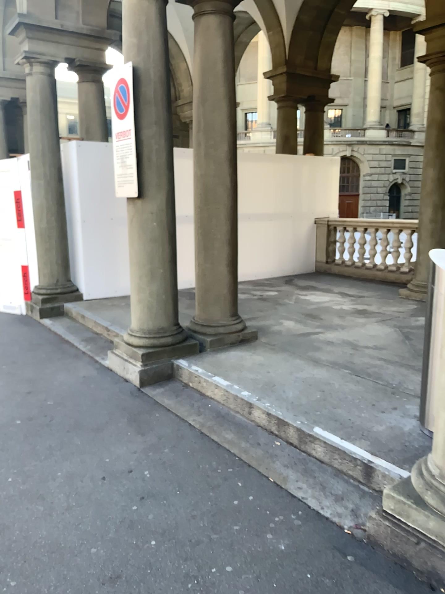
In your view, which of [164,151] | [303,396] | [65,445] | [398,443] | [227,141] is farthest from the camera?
[227,141]

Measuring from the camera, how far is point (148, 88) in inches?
157

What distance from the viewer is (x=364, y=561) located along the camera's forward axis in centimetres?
208

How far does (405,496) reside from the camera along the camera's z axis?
6.88ft

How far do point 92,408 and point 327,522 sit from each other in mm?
2007

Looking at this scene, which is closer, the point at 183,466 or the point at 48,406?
the point at 183,466

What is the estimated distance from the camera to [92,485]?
8.84ft

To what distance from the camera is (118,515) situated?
95.7 inches

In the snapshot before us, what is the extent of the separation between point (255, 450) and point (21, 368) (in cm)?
263

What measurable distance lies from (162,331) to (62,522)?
2.11 metres

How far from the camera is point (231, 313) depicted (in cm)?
474

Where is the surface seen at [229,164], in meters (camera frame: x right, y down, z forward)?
(0.07, -1.14, 4.50)

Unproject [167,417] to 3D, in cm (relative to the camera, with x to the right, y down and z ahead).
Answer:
(-39, 90, 350)

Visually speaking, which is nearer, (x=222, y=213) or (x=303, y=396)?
(x=303, y=396)

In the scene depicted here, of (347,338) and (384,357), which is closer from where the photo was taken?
(384,357)

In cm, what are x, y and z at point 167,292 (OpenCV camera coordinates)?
(-48, 2, 432)

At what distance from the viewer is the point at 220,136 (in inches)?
174

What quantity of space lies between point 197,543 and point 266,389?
59.0 inches

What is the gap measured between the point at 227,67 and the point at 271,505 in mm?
3583

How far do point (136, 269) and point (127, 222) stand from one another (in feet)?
1.33

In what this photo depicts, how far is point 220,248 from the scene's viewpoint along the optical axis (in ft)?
15.1

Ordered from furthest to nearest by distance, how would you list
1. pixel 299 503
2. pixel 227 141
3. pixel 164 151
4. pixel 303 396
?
1. pixel 227 141
2. pixel 164 151
3. pixel 303 396
4. pixel 299 503

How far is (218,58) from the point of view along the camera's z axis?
4309mm
